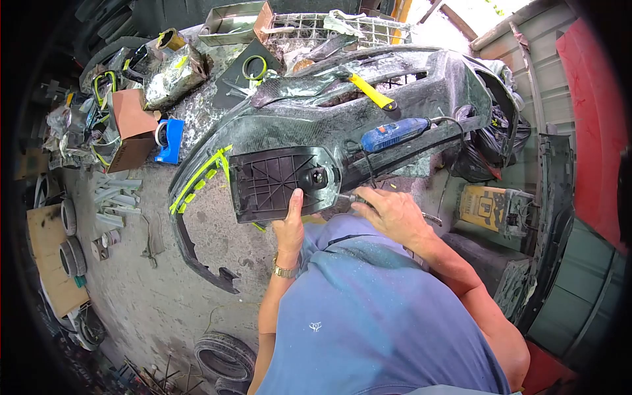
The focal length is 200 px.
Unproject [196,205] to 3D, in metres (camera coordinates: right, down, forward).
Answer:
(-1.041, 0.075, 1.390)

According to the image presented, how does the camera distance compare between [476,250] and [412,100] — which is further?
[476,250]

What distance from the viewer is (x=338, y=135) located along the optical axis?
1.481ft

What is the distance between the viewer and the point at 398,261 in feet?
1.136

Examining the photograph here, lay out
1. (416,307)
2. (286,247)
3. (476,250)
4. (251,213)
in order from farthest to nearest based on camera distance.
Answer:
(476,250) → (286,247) → (251,213) → (416,307)

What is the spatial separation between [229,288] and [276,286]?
0.660 meters

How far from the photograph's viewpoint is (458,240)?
51.78 inches

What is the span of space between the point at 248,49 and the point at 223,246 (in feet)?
4.593

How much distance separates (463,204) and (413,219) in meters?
1.464

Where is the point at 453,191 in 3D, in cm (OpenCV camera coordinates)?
(113.5, -4.6, 153.1)

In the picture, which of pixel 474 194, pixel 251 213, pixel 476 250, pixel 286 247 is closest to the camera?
pixel 251 213

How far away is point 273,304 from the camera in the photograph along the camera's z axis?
347mm

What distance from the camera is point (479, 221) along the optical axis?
118.6 cm

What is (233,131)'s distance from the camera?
447 mm

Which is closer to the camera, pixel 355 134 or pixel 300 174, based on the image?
pixel 300 174

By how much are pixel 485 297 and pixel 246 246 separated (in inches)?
59.12

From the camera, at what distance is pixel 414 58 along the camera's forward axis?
464mm

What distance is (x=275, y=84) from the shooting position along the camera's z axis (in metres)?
0.435

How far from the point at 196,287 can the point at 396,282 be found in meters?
1.939

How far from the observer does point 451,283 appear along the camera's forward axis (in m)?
0.312

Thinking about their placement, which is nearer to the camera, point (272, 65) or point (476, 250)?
point (272, 65)

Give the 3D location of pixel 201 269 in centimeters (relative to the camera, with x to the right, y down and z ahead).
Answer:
(-45.3, 26.6, 60.1)

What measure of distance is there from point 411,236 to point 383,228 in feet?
0.160
